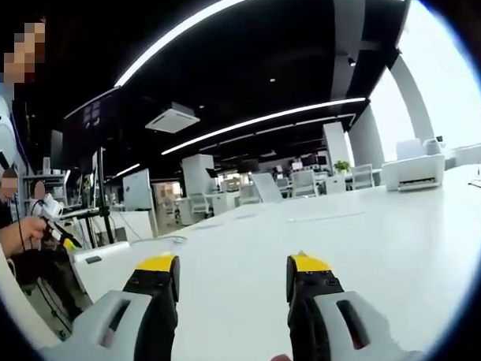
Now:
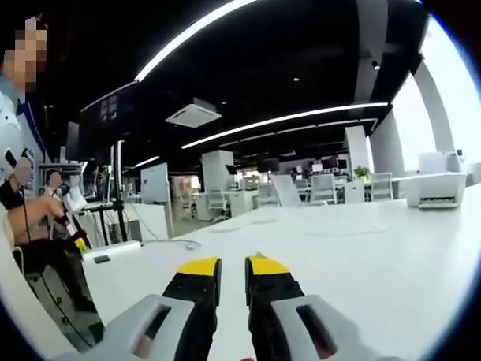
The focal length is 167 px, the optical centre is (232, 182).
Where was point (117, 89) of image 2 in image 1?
[98, 95]
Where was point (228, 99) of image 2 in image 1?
[206, 103]
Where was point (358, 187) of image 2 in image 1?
[339, 180]
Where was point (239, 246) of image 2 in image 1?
[225, 237]
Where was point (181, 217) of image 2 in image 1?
[166, 224]
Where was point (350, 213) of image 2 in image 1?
[331, 201]
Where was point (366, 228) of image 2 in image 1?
[347, 212]
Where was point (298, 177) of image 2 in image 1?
[279, 176]
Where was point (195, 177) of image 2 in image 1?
[177, 183]
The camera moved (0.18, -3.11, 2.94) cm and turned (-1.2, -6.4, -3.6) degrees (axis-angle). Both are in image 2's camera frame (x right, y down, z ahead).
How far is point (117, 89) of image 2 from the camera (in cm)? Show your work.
Same point in image 1: (98, 95)
Lens distortion: too large to triangulate
Depth by eye ≈ 74.2 cm
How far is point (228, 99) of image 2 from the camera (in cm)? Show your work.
Same point in image 1: (206, 103)
Lens distortion: too large to triangulate
Depth by eye ≈ 326.3 cm
